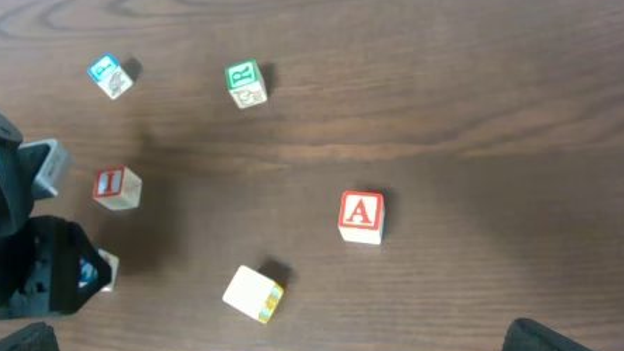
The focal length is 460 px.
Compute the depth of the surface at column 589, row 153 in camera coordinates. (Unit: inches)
14.2 in

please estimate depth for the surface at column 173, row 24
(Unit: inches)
20.5 in

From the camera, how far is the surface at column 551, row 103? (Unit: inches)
15.2 in

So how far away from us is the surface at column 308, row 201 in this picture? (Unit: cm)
38.9 cm

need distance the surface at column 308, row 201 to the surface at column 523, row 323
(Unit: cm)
30.1 cm

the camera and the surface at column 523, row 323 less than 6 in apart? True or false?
true

